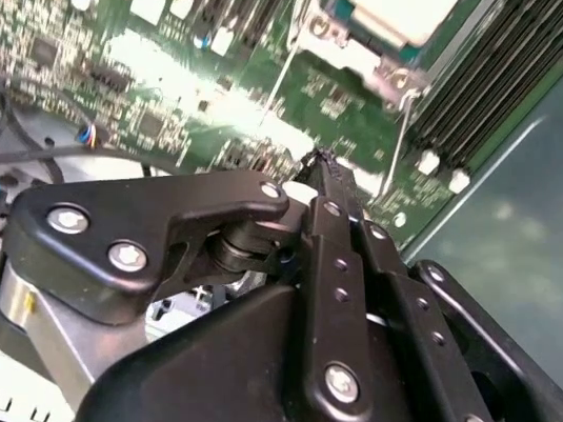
Q1. Camera distance of pixel column 238, row 108, in centimetres? Tell me briefly.
A1. Depth: 21.5 cm.

Q2. camera to pixel column 517, row 253 longer than camera to pixel column 132, row 305? Write 1 for yes and 0 for no.
A2. 1

Q3. camera to pixel column 306, row 169 distance pls
I need it in centimetres. Tell me briefly.
A3. It's 16.9 cm away.

Q4. Now find how far pixel column 132, row 305 is from pixel column 517, row 253. I need it in centimetres. Tell me briefly.
A4. Estimated: 16.6 cm.

Q5. Give the depth of pixel column 234, row 127 relative to the camera. I need it in centimetres. Tell me briefly.
A5. The camera is 22.1 cm from pixel column 234, row 127.

Q6. Compute the norm of the vector from pixel column 319, row 98 to pixel column 185, row 129. I need it in centimetres. Tell me briefly.
A6. I'd say 7.2 cm.

Q7. How far from the camera would you say pixel column 185, row 129 is, in centimetres? Tell me briefly.
A7. The depth is 22.2 cm.

